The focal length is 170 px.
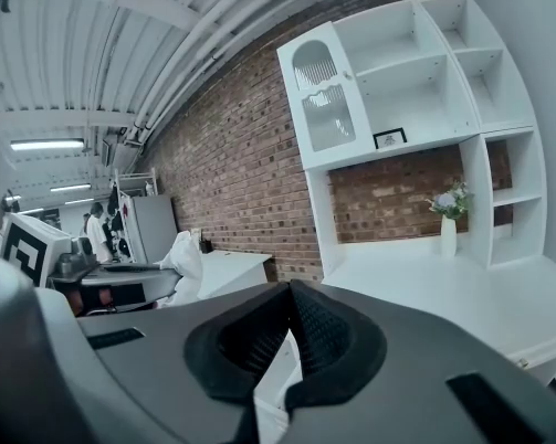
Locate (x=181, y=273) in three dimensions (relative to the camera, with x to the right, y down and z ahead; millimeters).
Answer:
(-99, 55, 161)

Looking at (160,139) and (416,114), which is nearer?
(416,114)

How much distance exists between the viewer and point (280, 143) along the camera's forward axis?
1022mm

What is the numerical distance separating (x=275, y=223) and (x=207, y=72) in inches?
64.26

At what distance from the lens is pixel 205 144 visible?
4.796ft

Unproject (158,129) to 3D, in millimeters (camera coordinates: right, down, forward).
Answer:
(-1905, -1360, 2073)

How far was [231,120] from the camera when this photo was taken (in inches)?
47.76

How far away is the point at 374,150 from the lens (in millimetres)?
486

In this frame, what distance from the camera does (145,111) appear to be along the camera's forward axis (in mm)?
1418

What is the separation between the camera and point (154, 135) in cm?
220.7

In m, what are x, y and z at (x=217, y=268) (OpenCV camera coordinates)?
(-0.438, 0.345, 1.185)

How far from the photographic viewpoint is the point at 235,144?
4.065 ft

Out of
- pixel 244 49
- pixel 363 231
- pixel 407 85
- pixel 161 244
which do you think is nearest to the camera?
pixel 407 85

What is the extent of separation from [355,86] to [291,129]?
0.56 metres

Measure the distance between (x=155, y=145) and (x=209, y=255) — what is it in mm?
2183

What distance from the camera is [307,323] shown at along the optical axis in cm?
8.7

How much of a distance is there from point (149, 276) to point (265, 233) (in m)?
1.14

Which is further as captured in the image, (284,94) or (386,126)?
(284,94)

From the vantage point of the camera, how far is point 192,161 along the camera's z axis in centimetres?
164.0

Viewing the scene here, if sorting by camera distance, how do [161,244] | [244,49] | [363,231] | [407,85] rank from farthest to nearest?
[161,244], [244,49], [363,231], [407,85]

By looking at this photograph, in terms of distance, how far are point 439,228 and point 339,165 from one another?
24.38 inches

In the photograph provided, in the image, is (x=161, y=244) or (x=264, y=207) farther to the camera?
(x=161, y=244)

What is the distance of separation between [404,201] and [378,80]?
0.59 meters
